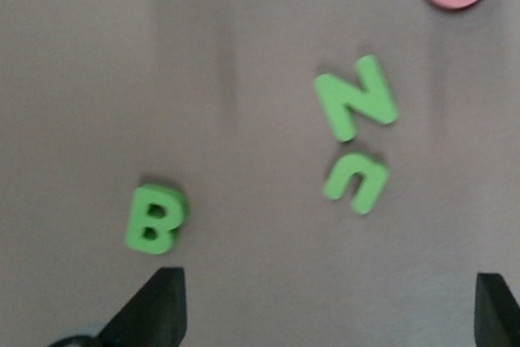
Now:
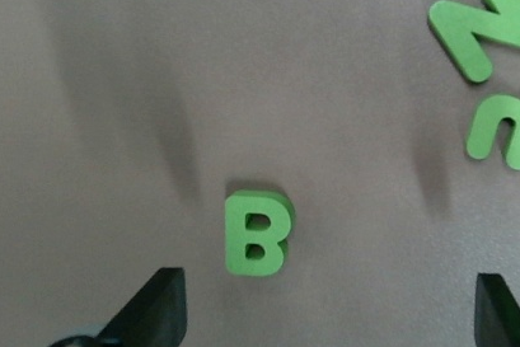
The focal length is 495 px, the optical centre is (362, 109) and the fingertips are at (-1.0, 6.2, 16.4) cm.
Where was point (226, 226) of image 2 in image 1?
[132, 210]
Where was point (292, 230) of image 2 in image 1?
[183, 223]
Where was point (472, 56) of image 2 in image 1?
[341, 121]
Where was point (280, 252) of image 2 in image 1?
[169, 238]
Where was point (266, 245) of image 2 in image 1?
[159, 231]
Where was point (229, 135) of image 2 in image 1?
[150, 139]
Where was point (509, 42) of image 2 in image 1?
[371, 116]
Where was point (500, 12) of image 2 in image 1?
[369, 91]
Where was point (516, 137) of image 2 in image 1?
[362, 189]
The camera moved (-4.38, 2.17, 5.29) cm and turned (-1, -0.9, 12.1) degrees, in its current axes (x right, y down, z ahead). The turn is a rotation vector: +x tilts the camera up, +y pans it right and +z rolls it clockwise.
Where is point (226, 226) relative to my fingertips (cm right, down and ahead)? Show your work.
Match in image 1: (132, 210)
Lens distortion: small
With the camera's turn undone = (132, 210) rotated by (1, 0.9, -12.1) degrees = (167, 245)
Disparity in x = 167 - 226 = -59 px
Pixels from centre = 167 - 362 = -195 px
Depth = (focal length × move right - pixels from centre × move ahead) / disparity = (495 × (-4.38) - (-195) × 5.29) / (-59) = (-2168.1 - (-1031.55)) / (-59) = -1136.55 / (-59) = 19.3 cm
Right of the camera = (x - centre x) × depth / focal length = (226 - 362) × 19.3 / 495 = -5.3 cm
Down from the camera = (y - centre y) × depth / focal length = (226 - 109) × 19.3 / 495 = 4.6 cm
From the fingertips = (right, down, depth) - fingertips = (-5.3, 4.6, 19.3) - (-1.0, 6.2, 16.4) = (-4.3, -1.6, 2.9) cm
Is that point where the fingertips would close? no
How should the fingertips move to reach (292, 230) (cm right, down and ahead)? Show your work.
Match in image 1: (183, 223)
Lens distortion: small
With the camera's turn undone = (183, 223) rotated by (1, 0.9, -12.1) degrees = (219, 247)
Disparity in x = 219 - 292 = -73 px
Pixels from centre = 219 - 362 = -143 px
Depth = (focal length × move right - pixels from centre × move ahead) / disparity = (495 × (-4.38) - (-143) × 5.29) / (-73) = (-2168.1 - (-756.47)) / (-73) = -1411.63 / (-73) = 19.3 cm
Right of the camera = (x - centre x) × depth / focal length = (292 - 362) × 19.3 / 495 = -2.7 cm
Down from the camera = (y - centre y) × depth / focal length = (230 - 109) × 19.3 / 495 = 4.7 cm
From the fingertips = (right, down, depth) - fingertips = (-2.7, 4.7, 19.3) - (-1.0, 6.2, 16.4) = (-1.7, -1.5, 2.9) cm
Is that point where the fingertips would close? no
